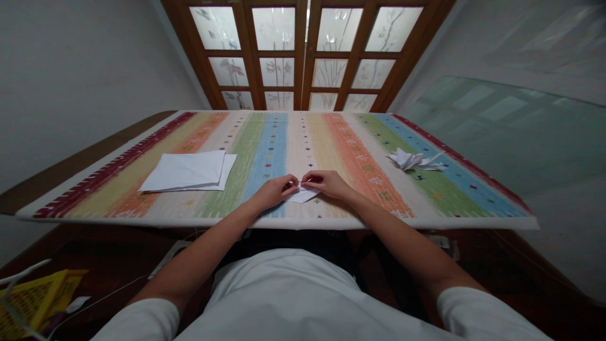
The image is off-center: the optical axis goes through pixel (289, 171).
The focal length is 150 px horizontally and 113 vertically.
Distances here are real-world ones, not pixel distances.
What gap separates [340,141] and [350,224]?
0.449 meters

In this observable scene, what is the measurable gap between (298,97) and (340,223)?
2.359 meters

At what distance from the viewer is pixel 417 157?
1.485 ft

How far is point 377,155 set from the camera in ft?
1.862

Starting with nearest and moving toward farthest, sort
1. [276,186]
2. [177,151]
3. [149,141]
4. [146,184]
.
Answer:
[276,186] → [146,184] → [177,151] → [149,141]

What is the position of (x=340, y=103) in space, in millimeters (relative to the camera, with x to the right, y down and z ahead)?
(729, -1296, 2118)

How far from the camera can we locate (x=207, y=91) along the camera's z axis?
2001 mm

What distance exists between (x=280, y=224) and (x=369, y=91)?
2520 millimetres

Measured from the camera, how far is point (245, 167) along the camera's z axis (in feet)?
1.642

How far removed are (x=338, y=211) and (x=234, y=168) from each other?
1.200 ft

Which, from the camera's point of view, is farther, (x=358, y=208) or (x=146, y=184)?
(x=146, y=184)

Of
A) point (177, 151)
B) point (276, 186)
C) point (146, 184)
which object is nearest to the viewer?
point (276, 186)

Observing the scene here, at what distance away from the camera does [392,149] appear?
1.953 feet

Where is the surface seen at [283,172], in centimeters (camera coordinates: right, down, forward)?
(-2.2, 0.6, 48.4)

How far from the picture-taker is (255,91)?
6.470 feet

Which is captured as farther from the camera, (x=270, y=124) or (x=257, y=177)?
(x=270, y=124)

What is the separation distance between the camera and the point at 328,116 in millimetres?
865

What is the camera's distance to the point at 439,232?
0.832m

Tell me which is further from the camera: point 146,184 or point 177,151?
point 177,151

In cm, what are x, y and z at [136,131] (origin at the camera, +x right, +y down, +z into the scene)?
(-74.5, -25.4, 71.4)

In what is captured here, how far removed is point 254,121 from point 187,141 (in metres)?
0.348

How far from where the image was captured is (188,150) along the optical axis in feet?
1.885

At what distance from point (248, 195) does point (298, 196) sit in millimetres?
142
